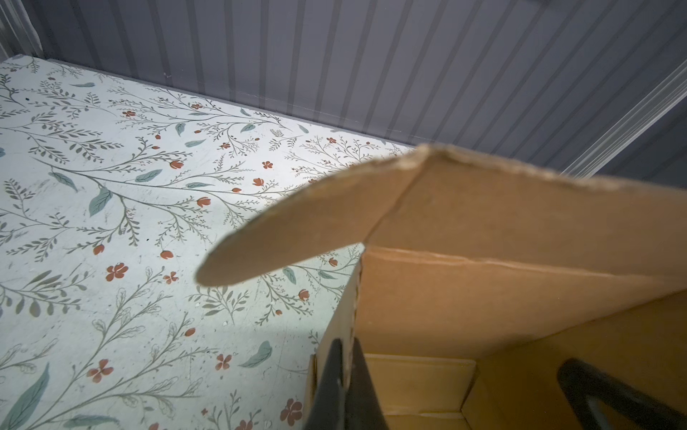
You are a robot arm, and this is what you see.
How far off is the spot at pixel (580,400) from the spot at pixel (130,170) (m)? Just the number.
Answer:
0.429
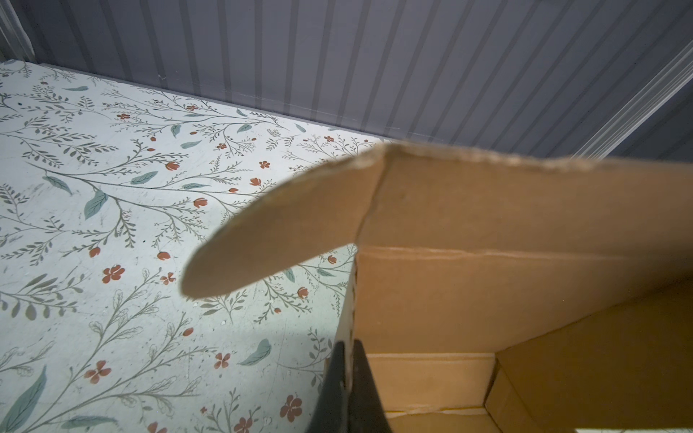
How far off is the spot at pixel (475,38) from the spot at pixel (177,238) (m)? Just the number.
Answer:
0.557
